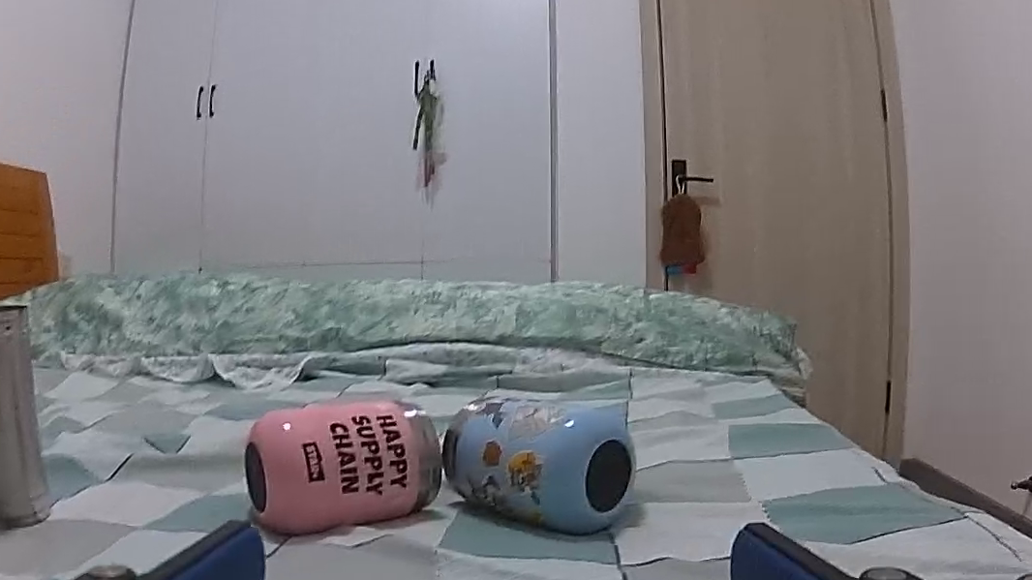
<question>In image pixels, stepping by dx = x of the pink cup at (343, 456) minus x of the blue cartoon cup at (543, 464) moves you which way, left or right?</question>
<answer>left</answer>
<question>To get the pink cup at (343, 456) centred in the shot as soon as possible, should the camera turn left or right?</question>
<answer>left</answer>
